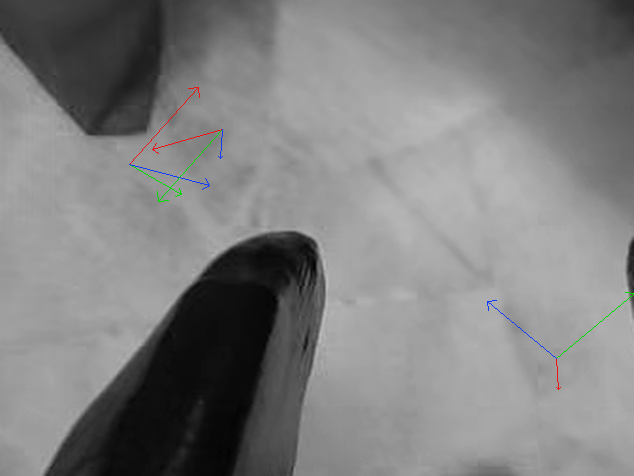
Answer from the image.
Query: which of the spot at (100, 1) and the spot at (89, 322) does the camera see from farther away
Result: I think the spot at (89, 322).
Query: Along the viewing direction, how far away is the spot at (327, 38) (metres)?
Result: It's about 0.759 metres away.
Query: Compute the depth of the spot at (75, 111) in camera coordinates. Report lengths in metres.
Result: Looks like 0.755 metres.
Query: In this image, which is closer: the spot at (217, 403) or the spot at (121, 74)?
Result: The spot at (217, 403) is nearer the lens.
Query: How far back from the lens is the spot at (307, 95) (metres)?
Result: Roughly 0.749 metres.
